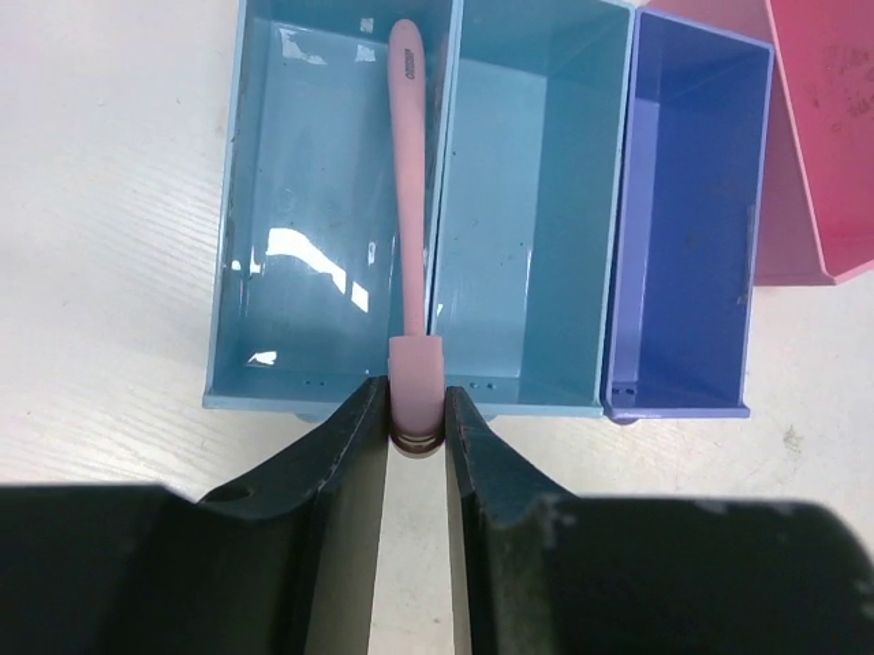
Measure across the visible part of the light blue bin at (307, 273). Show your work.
Physical size ~ 14.7 cm
Edges: (224, 190), (612, 222)
Size in pixels = sqrt((612 - 224)**2 + (222 - 190)**2) = 389 px
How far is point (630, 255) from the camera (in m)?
0.299
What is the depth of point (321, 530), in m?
0.060
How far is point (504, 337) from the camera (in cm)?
28.0
